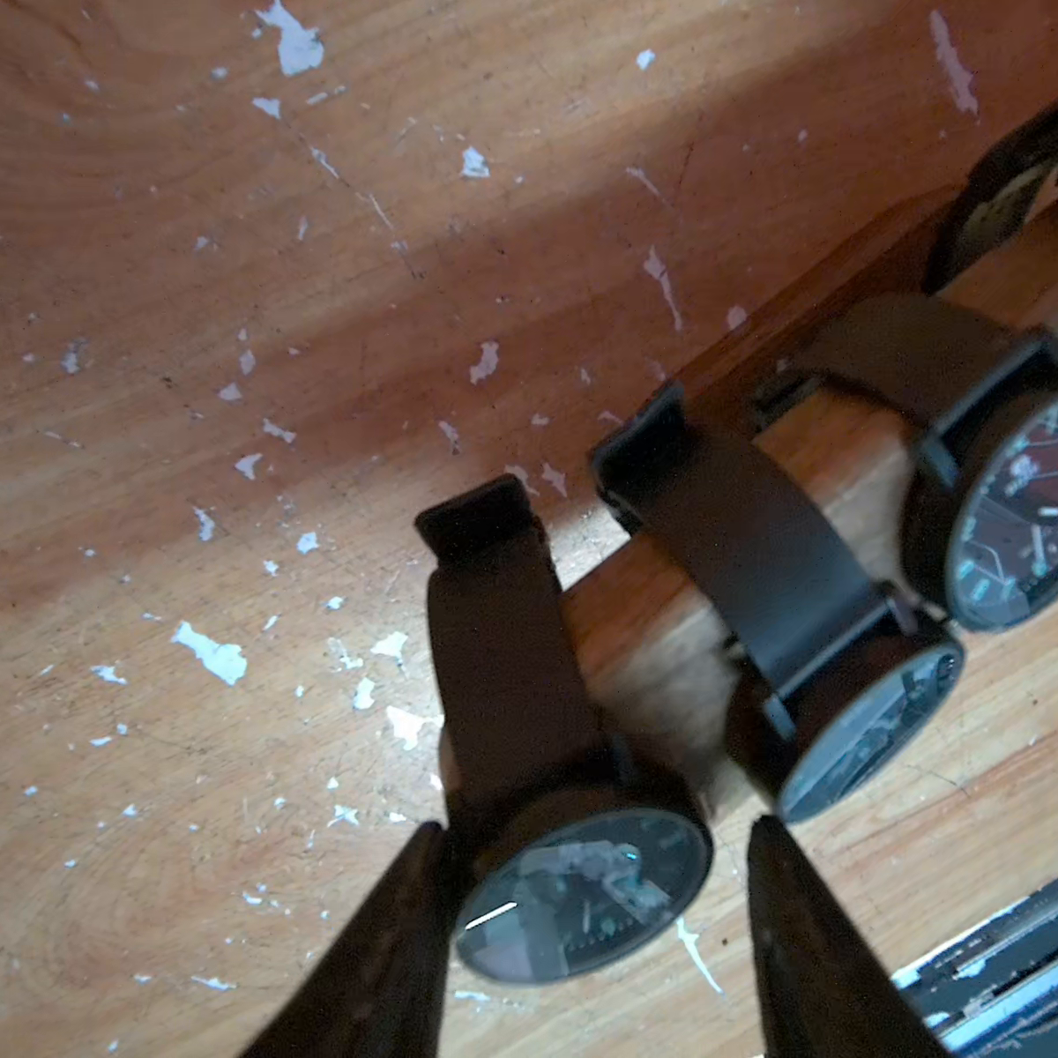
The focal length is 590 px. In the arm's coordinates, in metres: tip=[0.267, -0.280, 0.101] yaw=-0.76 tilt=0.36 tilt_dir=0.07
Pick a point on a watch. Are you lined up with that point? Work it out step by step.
Watch: at (582, 902)
Going straight down, the gripper lands at: (596, 846)
Gap right in the picture ≈ -0.006 m
Gap up in the picture ≈ 0.004 m
Picture right, in the arm's axes = (cos(yaw), sin(yaw)) = (cos(-0.76), sin(-0.76)) = (0.725, -0.689)
Picture up, in the arm's axes = (-sin(yaw), cos(yaw)) = (0.689, 0.725)
Move = gap right · picture right + gap up · picture up = -0.006 · (0.725, -0.689) + 0.004 · (0.689, 0.725) = (-0.002, 0.007) m
Goal = tip + move = (0.267, -0.280) + (-0.002, 0.007) = (0.265, -0.273) m
Length of the move = √((-0.002)² + 0.007²) = 0.007 m
Lined up (within 0.02 m)? 0.007 < 0.02, so yes
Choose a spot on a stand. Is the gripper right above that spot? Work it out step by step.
Stand: at (645, 631)
Going straight down, the gripper lands at: (596, 846)
Gap right in the picture ≈ 0.005 m
Gap up in the picture ≈ 0.037 m
Picture right, in the arm's axes = (cos(yaw), sin(yaw)) = (cos(-0.76), sin(-0.76)) = (0.725, -0.689)
Picture up, in the arm's axes = (-sin(yaw), cos(yaw)) = (0.689, 0.725)
Move = gap right · picture right + gap up · picture up = 0.005 · (0.725, -0.689) + 0.037 · (0.689, 0.725) = (0.029, 0.023) m
Goal = tip + move = (0.267, -0.280) + (0.029, 0.023) = (0.296, -0.257) m
Length of the move = √(0.029² + 0.023²) = 0.037 m
Lined up (within 0.02 m)? 0.037 ≥ 0.02, so no
